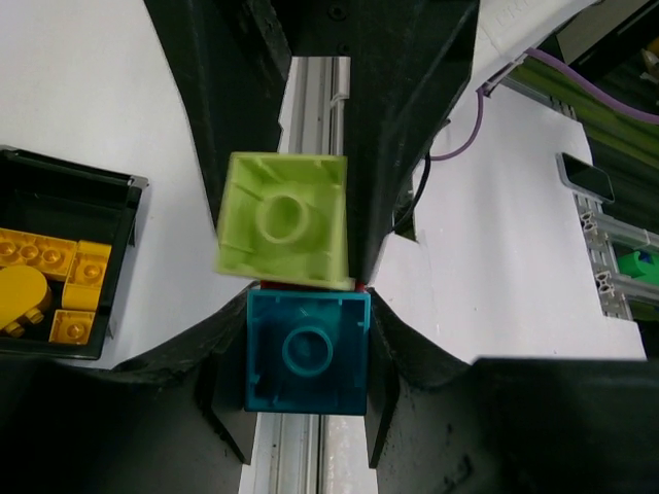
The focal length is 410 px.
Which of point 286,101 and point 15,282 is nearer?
point 15,282

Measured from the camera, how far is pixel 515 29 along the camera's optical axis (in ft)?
0.925

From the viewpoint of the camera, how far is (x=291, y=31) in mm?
135

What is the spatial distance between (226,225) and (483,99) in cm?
78.5

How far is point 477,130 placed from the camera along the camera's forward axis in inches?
26.43

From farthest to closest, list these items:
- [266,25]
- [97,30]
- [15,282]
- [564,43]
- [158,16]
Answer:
1. [564,43]
2. [97,30]
3. [15,282]
4. [266,25]
5. [158,16]

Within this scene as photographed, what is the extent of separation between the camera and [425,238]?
1.861ft

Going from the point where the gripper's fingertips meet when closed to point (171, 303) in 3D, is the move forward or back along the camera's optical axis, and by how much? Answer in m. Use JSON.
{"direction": "forward", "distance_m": 0.239}

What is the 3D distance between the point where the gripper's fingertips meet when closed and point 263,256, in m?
0.052

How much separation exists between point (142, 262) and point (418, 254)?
1.111 feet

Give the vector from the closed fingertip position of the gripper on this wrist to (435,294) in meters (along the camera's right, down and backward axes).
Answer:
(0.146, 0.042, -0.389)

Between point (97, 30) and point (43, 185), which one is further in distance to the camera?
point (97, 30)

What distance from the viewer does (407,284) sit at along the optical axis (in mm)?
518

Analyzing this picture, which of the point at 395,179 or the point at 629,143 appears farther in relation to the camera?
the point at 629,143

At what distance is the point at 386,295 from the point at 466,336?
0.435 feet

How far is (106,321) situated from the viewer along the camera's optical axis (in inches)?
11.29

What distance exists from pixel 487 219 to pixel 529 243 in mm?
91

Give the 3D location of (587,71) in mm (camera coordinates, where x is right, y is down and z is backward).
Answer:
(1945, -1351, -3015)

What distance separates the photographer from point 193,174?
0.448 meters

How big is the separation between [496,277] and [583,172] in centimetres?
38.4

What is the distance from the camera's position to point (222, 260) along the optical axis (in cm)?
9.7

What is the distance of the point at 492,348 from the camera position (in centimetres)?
54.6

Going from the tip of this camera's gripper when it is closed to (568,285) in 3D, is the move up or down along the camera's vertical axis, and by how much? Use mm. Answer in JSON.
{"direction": "down", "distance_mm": 41}

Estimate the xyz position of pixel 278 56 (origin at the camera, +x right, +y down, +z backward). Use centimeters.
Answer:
(-1.7, -6.6, -13.6)

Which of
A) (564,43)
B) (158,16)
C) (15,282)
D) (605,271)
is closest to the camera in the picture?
(158,16)

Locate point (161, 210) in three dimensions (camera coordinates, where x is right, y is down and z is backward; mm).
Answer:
(-174, -42, -417)

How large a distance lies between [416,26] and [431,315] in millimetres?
469
